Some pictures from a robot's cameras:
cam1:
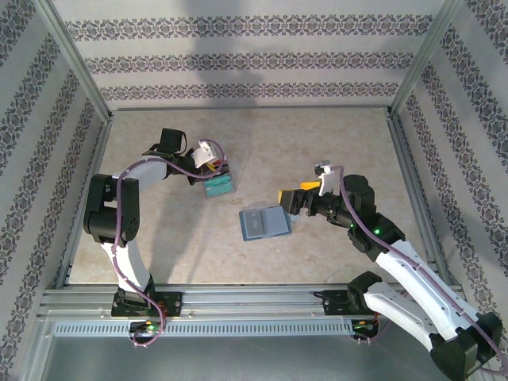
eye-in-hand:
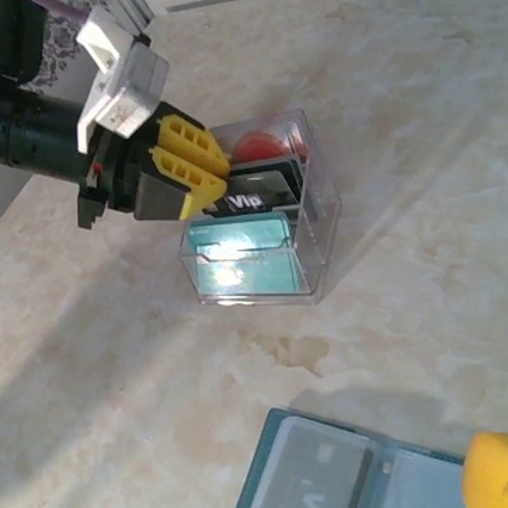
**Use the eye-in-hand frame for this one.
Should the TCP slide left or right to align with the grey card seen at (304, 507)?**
right

